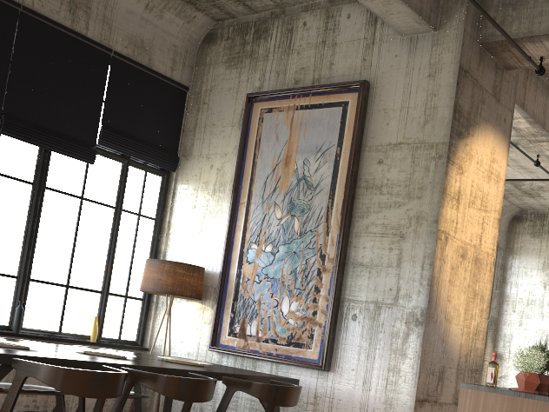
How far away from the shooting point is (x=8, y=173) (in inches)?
320

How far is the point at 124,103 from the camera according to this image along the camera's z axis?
30.5ft

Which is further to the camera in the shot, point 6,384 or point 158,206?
point 158,206

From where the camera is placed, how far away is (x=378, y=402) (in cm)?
755

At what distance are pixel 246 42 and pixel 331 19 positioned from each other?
49.0 inches

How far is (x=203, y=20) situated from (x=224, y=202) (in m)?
2.42

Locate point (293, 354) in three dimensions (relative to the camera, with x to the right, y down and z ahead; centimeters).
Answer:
(20, 159, 821)

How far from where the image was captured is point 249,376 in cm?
673

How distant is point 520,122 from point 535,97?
36cm

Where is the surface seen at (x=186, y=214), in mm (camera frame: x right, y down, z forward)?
(-1117, 105, 9733)

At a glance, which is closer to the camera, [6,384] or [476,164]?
[6,384]

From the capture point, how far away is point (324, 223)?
8356 mm

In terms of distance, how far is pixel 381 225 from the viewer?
315 inches

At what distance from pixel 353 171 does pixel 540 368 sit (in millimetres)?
3782

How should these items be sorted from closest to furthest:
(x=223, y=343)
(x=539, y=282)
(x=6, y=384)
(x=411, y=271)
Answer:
(x=6, y=384), (x=411, y=271), (x=223, y=343), (x=539, y=282)

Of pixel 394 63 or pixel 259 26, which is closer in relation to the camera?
pixel 394 63

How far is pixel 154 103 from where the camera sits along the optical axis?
968 centimetres

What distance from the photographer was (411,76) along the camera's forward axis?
323 inches

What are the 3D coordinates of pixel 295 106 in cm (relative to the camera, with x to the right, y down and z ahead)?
(24, -113, 897)

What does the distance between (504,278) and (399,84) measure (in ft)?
38.0

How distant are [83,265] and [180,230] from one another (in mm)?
1384

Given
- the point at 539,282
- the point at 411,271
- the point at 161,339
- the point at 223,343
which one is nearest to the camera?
the point at 411,271

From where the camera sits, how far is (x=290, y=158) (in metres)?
8.83
